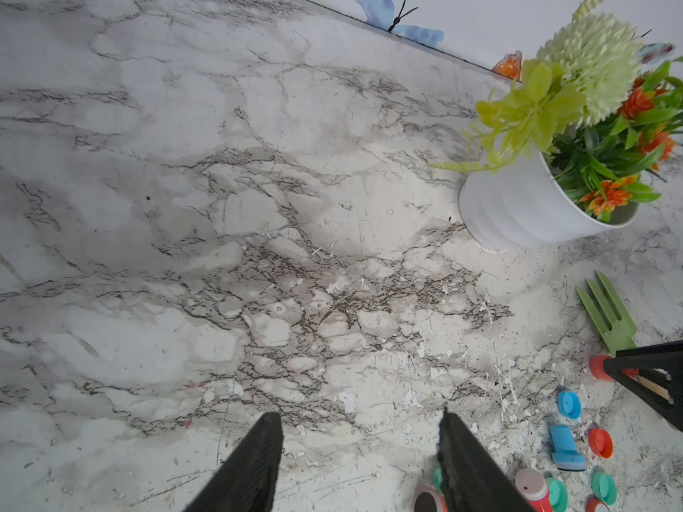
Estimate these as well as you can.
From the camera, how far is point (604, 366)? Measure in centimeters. Roughly 29.9 cm
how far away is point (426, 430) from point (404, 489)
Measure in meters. Roughly 0.046 m
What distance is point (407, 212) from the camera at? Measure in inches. Roughly 11.9 in
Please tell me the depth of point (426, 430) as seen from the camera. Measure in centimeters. Roughly 24.8 cm
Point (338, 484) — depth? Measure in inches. Roughly 8.6 in
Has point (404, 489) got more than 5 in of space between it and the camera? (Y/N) Y
